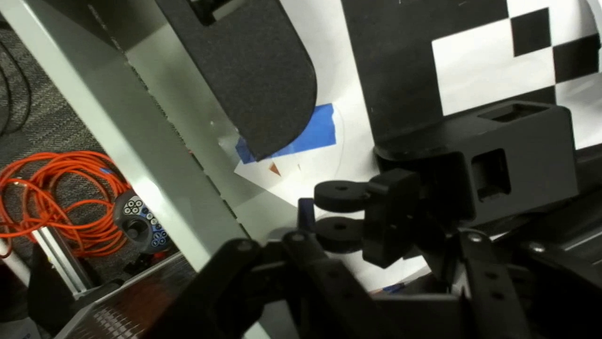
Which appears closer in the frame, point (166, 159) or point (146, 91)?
point (166, 159)

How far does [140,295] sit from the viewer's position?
2.511ft

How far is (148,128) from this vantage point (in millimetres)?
170

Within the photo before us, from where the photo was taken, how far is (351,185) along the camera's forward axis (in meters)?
0.155

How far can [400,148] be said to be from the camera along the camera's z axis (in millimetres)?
181

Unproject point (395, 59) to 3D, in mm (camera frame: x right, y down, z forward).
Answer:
(50, -61, 187)

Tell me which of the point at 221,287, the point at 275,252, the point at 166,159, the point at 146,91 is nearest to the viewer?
the point at 221,287

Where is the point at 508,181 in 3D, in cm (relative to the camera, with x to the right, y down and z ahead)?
(9.7, 0.5, 16.2)

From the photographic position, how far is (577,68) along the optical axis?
19.0 centimetres

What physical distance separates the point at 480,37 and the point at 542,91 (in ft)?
0.158

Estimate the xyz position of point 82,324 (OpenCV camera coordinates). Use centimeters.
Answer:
(-48.8, 33.7, 76.3)

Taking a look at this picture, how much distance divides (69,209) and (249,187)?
34.95 inches

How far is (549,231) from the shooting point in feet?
0.625

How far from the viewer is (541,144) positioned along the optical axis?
0.514 ft

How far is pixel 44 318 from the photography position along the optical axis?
0.946 m

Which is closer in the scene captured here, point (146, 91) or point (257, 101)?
point (257, 101)

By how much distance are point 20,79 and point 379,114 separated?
39.99 inches

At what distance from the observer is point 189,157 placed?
0.198 metres

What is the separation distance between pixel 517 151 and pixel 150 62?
0.190m

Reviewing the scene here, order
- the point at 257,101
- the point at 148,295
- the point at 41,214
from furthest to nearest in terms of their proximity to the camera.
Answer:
the point at 41,214 > the point at 148,295 > the point at 257,101

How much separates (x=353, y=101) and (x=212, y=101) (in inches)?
3.12

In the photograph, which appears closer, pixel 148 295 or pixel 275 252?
pixel 275 252

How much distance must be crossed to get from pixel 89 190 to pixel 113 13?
35.16 inches
